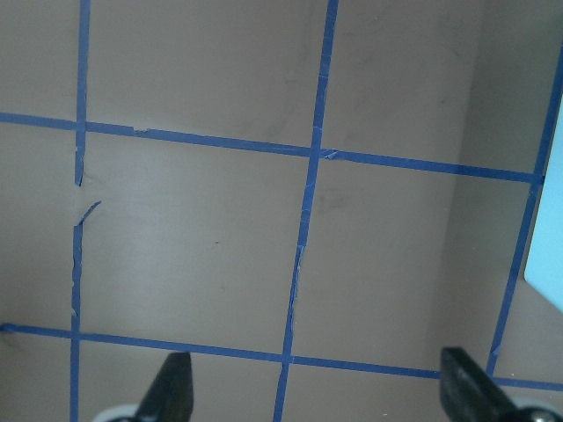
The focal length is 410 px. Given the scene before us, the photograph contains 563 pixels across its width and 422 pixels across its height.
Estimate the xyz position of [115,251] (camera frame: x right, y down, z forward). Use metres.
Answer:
(-0.186, 0.045, 0.455)

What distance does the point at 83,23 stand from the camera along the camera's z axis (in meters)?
0.407

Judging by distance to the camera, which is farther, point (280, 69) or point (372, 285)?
point (372, 285)

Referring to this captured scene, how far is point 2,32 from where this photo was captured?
0.410 m

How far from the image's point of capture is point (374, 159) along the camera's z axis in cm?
43.1

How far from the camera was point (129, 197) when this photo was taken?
44.2 centimetres

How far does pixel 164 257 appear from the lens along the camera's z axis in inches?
17.92

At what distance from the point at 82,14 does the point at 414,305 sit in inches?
18.33

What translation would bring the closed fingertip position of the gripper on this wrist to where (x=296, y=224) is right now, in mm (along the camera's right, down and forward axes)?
(3, -43, 286)

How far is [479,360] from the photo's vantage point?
47.6cm

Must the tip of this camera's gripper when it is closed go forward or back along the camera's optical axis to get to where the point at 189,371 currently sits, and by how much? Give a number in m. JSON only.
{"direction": "back", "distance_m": 0.018}

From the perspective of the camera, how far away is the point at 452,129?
1.390 feet

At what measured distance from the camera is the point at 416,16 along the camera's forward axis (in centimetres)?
40.2

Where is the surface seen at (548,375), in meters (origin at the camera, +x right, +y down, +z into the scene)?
(0.313, 0.195, 0.479)

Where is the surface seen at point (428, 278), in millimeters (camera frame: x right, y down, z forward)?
(162, 75, 456)

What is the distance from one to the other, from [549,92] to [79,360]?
596mm

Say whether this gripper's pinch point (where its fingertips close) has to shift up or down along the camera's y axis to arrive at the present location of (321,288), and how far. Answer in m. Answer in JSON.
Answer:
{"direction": "down", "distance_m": 0.030}

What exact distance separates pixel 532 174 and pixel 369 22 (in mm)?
234

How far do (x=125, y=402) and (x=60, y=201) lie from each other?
0.251 m

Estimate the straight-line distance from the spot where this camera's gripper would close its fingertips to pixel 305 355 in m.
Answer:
0.336

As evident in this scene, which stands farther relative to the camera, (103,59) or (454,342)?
(454,342)

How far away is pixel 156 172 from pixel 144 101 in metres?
0.074

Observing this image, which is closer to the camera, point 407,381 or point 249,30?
point 249,30

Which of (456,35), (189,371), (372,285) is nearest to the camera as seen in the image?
(189,371)

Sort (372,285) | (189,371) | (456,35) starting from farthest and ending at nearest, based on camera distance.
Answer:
(372,285) → (456,35) → (189,371)

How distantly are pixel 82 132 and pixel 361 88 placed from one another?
294 millimetres

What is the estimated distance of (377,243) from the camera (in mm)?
449
